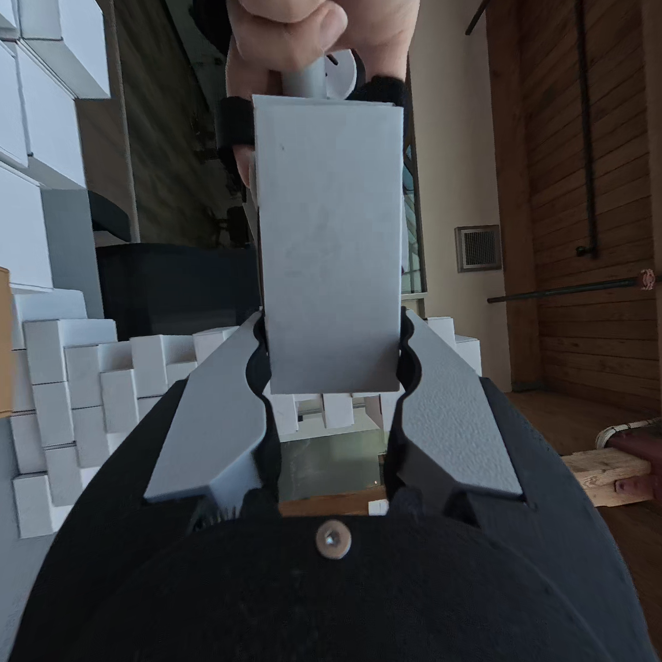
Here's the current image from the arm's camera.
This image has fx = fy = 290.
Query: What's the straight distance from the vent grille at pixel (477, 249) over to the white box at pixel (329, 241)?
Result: Estimated: 3.0 m.
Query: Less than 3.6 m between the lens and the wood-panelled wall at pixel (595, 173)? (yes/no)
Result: Yes.
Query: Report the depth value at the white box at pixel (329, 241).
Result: 0.1 m from the camera.
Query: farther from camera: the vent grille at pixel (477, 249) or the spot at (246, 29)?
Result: Farther: the vent grille at pixel (477, 249)
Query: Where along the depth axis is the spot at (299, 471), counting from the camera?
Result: 2.8 m or so.
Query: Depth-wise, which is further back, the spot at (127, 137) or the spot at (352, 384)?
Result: The spot at (127, 137) is more distant.
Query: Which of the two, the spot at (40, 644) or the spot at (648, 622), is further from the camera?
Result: the spot at (648, 622)
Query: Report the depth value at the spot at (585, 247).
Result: Around 2.2 m.
